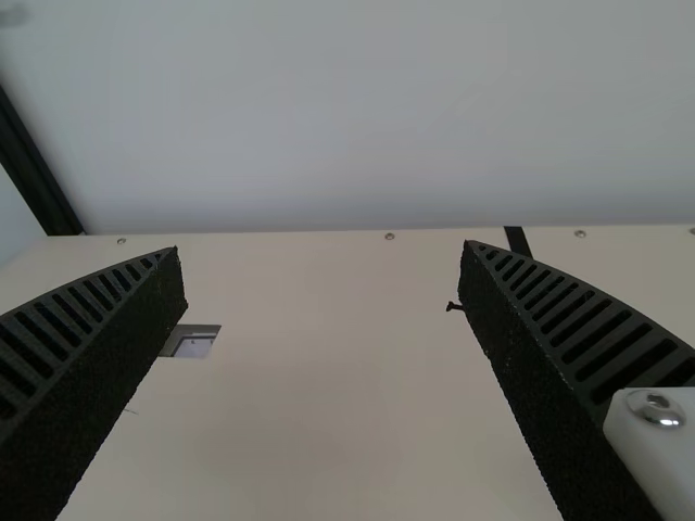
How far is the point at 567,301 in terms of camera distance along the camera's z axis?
8.7 cm

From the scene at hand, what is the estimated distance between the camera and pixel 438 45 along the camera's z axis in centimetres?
54.4

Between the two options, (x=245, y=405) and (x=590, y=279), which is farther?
(x=590, y=279)

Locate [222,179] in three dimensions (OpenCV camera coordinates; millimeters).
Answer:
(-207, -132, 698)

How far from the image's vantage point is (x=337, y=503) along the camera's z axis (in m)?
0.341

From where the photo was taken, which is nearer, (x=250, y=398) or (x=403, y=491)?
(x=403, y=491)

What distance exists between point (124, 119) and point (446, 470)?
0.661m

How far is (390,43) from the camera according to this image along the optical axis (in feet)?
1.802

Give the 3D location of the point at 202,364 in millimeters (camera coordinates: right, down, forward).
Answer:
(-163, 116, 475)

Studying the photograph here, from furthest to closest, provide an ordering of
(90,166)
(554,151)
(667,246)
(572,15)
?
(90,166), (554,151), (667,246), (572,15)

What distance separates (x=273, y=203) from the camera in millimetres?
709

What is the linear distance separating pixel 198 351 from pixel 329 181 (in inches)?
12.80

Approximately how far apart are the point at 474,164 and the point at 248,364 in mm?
423

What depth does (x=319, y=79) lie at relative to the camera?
588 millimetres

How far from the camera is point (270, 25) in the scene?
554 millimetres

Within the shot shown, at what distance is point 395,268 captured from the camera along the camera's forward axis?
57.4cm

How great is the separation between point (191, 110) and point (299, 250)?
0.874ft

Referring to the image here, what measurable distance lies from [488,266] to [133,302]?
0.276ft

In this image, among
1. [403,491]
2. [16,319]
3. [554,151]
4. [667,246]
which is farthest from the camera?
[554,151]

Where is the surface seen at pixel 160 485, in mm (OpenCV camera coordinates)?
(-164, 197, 369)

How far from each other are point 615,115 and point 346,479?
0.563 metres

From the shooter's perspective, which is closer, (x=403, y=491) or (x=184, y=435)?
(x=403, y=491)

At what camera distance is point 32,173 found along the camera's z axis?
70.5 cm
